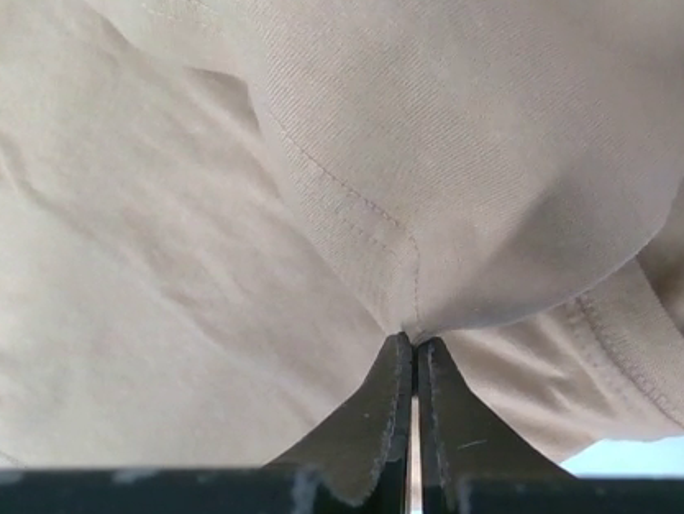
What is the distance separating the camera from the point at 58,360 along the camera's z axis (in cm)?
27.0

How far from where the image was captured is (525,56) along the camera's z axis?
13.2cm

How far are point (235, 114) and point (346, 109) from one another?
47 mm

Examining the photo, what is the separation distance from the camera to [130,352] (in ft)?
0.820

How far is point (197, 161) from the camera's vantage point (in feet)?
0.645

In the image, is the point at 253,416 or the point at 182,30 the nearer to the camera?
the point at 182,30

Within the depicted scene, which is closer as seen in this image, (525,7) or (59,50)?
(525,7)

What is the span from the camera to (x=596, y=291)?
14.8cm

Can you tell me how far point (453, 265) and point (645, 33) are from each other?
6.2 centimetres

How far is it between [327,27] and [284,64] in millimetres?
14

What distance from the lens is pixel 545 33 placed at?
130mm

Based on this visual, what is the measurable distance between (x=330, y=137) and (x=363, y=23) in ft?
0.086

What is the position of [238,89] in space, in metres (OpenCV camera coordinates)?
(-0.027, -0.045, 0.180)

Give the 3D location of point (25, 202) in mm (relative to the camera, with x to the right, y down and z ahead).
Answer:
(-108, -18, 235)

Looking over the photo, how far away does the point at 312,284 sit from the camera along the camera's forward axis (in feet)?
0.656

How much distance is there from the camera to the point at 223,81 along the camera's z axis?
0.181 m

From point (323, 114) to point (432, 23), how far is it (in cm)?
3.2

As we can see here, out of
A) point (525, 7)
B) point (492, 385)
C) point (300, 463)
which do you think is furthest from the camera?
point (492, 385)

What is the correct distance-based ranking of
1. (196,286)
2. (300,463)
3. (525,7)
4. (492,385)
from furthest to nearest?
(196,286) > (492,385) > (525,7) > (300,463)

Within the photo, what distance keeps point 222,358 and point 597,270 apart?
14.1cm

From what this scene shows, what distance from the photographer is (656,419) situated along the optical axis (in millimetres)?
147

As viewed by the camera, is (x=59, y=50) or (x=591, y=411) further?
(x=59, y=50)

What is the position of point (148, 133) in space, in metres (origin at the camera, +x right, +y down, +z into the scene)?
(-0.056, -0.036, 0.200)
